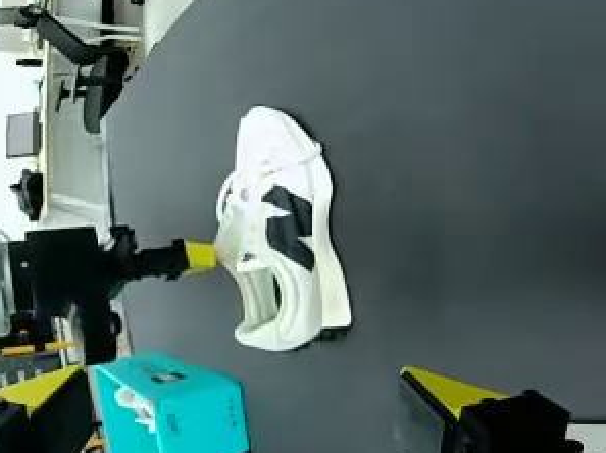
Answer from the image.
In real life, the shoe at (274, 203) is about 280 mm long.
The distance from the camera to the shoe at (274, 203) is 459 mm.
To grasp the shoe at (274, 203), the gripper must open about 120 mm.
